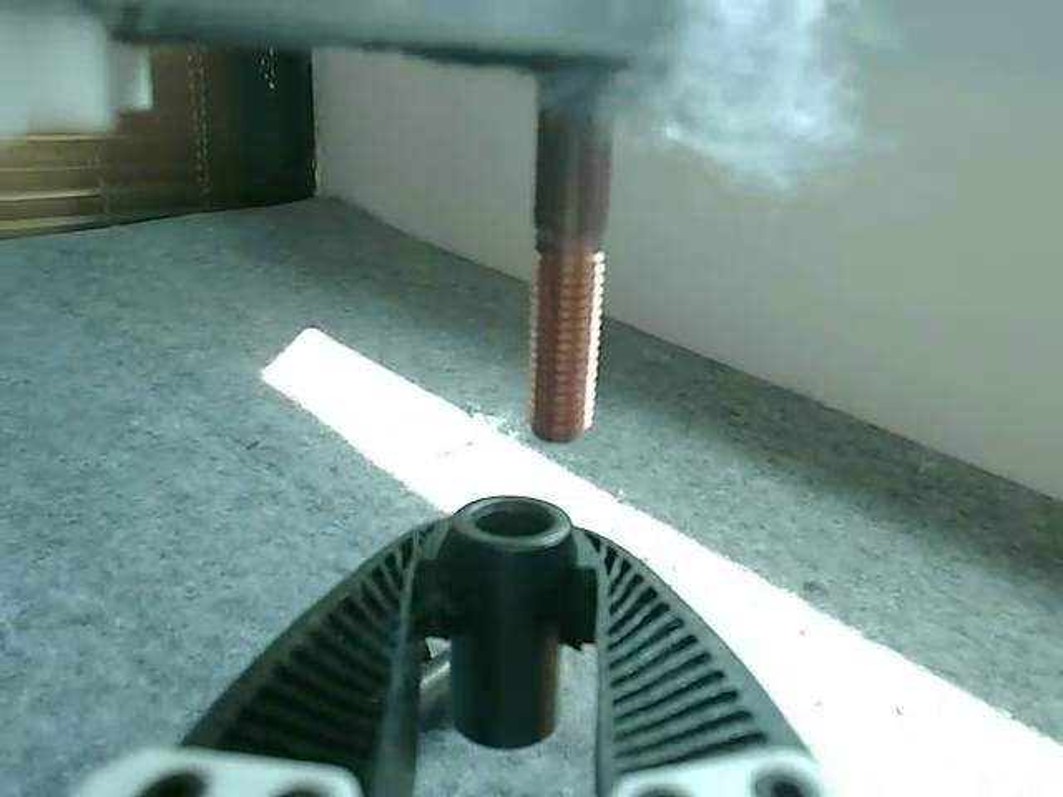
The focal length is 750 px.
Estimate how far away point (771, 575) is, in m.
0.336
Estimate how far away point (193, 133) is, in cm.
71.2
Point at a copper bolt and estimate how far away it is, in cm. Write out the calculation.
Position in the image: (573, 156)
Edges: (564, 441), (575, 111)
Size in pixels = sqrt((575 - 564)^2 + (441 - 111)^2) = 330 px
True size: about 4.3 cm
Distance = focal length * true size / size in pixels = 750 * 4.3 / 330 = 9.8 cm
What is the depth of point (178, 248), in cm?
58.9
